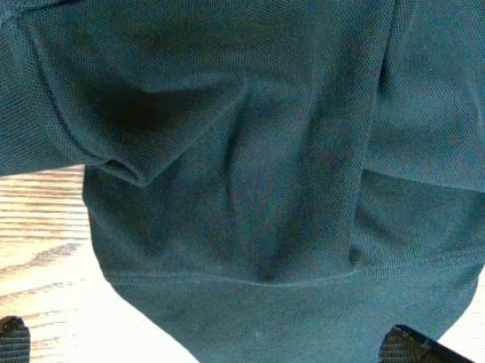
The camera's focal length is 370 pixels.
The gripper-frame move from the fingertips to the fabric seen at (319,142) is 4cm right, 3cm up and 7cm forward.
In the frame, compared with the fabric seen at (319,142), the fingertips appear lower.
